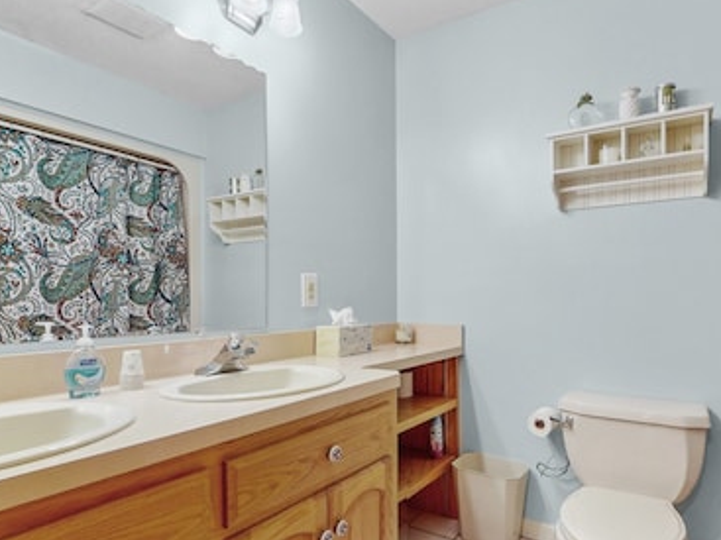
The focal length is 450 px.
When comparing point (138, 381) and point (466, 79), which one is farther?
point (466, 79)

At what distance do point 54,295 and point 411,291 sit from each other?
1.45 metres

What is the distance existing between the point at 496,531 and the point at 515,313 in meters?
0.90

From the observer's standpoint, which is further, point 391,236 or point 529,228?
point 391,236

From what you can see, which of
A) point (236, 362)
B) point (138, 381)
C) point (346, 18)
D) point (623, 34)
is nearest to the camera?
point (138, 381)

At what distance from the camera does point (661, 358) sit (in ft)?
5.15

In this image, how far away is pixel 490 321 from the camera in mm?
1980

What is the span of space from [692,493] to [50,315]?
2.11 metres

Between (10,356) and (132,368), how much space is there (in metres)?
0.24

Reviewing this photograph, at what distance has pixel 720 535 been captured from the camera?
144 cm

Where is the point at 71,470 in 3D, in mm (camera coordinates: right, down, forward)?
(-405, 288, 660)

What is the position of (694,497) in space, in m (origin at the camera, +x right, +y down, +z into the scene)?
(1.21, 0.82, 1.48)

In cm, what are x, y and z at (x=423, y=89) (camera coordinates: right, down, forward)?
(32, -87, 225)

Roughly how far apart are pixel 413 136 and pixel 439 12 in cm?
54

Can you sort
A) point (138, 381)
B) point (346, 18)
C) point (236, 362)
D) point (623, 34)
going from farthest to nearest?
point (346, 18), point (623, 34), point (236, 362), point (138, 381)

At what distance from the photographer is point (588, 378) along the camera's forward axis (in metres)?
1.71

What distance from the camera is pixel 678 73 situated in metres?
1.60

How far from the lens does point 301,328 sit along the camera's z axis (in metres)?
1.81

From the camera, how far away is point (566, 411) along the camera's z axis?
1.58 m

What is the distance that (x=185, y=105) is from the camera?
150cm

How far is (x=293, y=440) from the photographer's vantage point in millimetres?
1002

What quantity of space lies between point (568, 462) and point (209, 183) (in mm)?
1721
